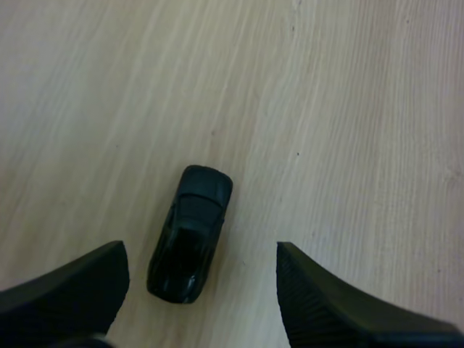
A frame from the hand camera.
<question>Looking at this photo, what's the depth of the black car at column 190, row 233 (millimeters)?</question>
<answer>130 millimeters</answer>
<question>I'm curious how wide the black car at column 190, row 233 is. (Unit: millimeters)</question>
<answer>27 millimeters</answer>
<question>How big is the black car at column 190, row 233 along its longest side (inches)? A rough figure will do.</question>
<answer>3 inches</answer>
